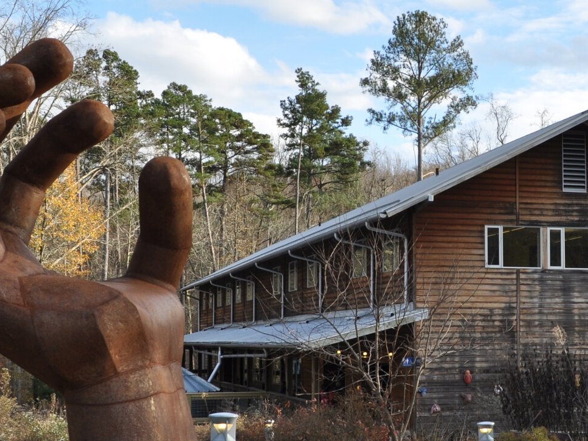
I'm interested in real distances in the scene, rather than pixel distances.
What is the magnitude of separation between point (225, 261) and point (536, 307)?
29.0 m

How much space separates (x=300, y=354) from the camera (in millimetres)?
24853

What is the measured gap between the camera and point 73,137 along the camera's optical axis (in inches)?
262

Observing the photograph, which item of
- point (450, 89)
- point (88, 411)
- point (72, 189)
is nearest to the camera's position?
point (88, 411)

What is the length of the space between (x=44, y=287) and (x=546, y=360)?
1424 centimetres

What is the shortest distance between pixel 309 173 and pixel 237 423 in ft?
108

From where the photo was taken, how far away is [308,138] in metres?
50.7

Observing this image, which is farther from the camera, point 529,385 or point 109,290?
point 529,385

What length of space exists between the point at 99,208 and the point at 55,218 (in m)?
8.24

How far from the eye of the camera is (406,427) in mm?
17711

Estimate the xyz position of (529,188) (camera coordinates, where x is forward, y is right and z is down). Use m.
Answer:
(24.43, 5.45, -0.75)

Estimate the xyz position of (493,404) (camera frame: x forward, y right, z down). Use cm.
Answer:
(2299, 435, 404)

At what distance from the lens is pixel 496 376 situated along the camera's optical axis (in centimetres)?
2338

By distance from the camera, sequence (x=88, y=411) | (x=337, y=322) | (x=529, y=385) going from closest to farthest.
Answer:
1. (x=88, y=411)
2. (x=529, y=385)
3. (x=337, y=322)

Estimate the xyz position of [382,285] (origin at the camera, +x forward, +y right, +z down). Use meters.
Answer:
(24.49, 2.03, 1.49)

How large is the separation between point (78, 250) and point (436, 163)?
16573mm

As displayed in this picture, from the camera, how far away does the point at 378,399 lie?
17.8 metres

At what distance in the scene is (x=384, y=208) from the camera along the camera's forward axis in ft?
77.4

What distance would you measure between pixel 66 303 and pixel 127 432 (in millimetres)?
802

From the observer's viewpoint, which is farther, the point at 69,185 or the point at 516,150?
the point at 69,185

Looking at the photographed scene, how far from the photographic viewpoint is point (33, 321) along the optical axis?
615cm

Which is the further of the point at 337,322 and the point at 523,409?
the point at 337,322

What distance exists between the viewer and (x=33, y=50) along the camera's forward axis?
6.86m
